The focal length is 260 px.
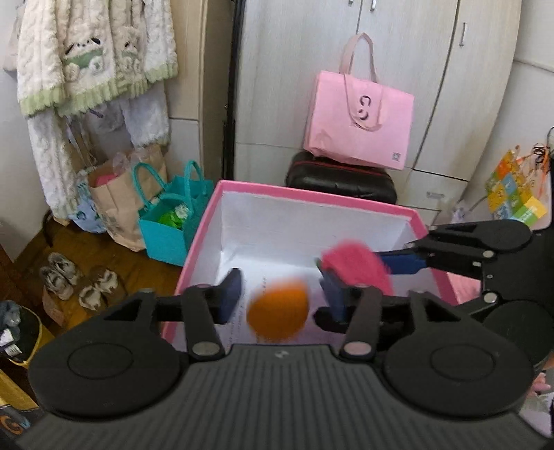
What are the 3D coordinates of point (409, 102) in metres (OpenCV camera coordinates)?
(0.407, -0.349, 0.685)

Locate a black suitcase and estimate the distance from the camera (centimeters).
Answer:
(341,180), 75.4 centimeters

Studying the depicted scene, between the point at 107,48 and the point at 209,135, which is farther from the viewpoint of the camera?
the point at 209,135

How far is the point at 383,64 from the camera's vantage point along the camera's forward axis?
0.69 metres

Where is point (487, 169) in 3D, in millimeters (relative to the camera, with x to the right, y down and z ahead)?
(891, -191, 835)

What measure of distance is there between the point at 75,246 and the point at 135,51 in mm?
979

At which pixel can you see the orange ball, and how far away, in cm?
(278, 311), 13.5 cm

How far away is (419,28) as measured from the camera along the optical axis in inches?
23.22

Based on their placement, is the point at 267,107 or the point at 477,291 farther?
the point at 267,107

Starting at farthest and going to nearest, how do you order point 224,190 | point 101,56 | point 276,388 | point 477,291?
1. point 101,56
2. point 477,291
3. point 224,190
4. point 276,388

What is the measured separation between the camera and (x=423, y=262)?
153 mm

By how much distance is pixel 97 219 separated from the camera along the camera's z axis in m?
0.86

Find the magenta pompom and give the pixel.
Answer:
[353, 266]

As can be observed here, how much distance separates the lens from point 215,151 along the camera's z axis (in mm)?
1147

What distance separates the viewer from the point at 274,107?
810mm

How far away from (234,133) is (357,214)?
74.0cm

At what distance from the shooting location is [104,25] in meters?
0.41

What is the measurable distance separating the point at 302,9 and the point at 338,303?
0.82m

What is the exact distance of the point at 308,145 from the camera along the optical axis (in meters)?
0.73

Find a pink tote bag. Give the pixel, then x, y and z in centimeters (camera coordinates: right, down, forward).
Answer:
(360, 117), at (24.0, -28.6, 71.0)

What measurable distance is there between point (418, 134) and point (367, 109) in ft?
0.96

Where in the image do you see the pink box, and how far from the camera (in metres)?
(311,194), 0.241 metres
